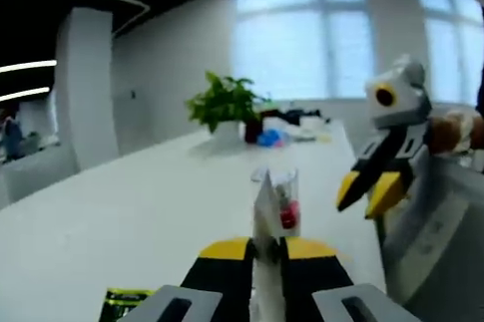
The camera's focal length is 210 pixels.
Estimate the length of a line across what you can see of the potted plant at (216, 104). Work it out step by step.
Actual size ≈ 35.4 cm
Edge pixels: (190, 99), (257, 112)
Size in the image = √((257 - 190)² + (112 - 99)²) = 68 px
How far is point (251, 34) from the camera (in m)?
2.155
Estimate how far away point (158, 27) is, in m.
2.385
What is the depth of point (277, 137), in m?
0.953
